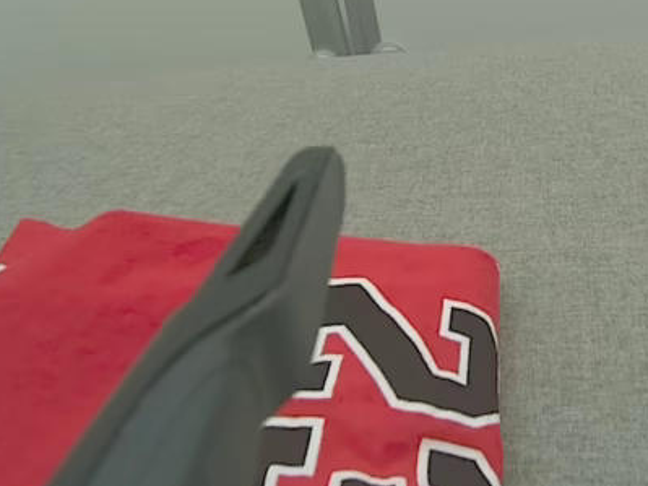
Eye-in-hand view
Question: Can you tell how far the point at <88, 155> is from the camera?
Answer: 453 mm.

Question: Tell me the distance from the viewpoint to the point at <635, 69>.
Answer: 410 mm.

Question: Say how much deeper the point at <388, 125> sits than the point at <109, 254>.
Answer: 132 mm.

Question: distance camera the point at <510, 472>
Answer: 239 mm.

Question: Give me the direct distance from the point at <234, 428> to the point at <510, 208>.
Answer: 265 mm.

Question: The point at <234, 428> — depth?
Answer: 79 mm.

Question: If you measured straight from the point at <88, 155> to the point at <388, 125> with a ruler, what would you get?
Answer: 163 mm.

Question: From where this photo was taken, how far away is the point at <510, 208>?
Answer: 328 mm.

